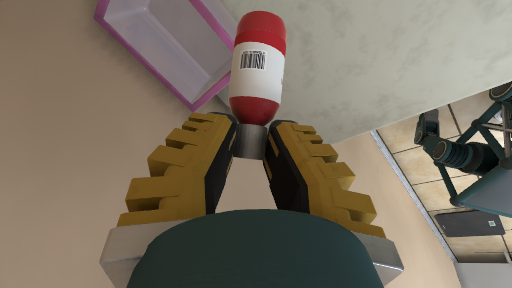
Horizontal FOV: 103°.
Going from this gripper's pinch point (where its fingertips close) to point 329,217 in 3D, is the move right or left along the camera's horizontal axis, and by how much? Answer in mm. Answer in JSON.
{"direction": "right", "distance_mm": 27}

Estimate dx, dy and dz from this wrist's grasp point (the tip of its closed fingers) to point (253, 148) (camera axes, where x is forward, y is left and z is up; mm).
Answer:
(1, -2, 1)

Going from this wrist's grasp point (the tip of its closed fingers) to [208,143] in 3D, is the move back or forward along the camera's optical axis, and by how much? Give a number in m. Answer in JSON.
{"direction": "back", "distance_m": 0.029}

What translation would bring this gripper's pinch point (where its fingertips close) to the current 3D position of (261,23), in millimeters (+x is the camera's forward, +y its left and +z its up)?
(-3, -6, 70)

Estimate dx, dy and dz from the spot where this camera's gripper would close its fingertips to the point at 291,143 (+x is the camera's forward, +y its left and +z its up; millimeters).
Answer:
(-18, -20, 4)

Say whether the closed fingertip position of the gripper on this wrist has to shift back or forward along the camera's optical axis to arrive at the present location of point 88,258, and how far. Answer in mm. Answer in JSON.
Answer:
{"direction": "forward", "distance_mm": 46}

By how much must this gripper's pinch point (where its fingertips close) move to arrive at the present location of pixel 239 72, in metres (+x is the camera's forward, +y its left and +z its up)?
(-0.001, 0.006, 0.044)

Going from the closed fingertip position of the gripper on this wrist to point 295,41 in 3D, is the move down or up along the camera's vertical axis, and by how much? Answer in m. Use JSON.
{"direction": "up", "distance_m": 0.120}

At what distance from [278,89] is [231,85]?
0.091 ft

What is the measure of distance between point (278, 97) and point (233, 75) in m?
0.029

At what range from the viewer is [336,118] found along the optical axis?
28.8 centimetres

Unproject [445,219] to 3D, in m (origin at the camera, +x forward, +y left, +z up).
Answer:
(1.391, -1.272, -0.507)

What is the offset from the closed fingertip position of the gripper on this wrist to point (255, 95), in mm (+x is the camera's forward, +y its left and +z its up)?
(-5, -3, 30)

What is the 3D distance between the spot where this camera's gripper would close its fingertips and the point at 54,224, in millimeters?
166

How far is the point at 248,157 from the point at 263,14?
3.18 inches

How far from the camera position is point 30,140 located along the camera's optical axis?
164 mm

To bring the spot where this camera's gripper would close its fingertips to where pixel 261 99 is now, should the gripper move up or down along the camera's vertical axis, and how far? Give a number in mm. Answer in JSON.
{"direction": "up", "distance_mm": 28}

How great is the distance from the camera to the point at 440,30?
0.194 metres

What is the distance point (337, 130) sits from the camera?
0.301m

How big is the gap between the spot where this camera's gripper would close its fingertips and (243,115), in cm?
2.0
